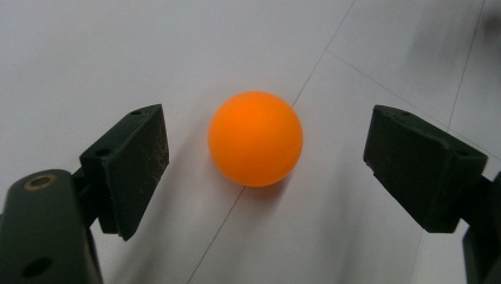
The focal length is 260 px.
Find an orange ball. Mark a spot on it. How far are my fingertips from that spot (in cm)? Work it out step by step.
Where the fingertips would meet: pixel (261, 131), depth ≈ 10.8 cm
Orange ball: pixel (256, 139), depth ≈ 9.2 cm
Forward = object depth - fingertip depth = 9.2 - 10.8 = -1.6 cm
Right of the fingertips ≈ -0.2 cm
Down from the fingertips ≈ 0.4 cm
Distance = √(forward² + right² + down²) = √((-1.6)² + (-0.2)² + 0.4²) = 1.7 cm
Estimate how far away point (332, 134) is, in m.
0.143
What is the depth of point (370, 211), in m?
0.133
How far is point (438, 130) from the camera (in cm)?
7.6
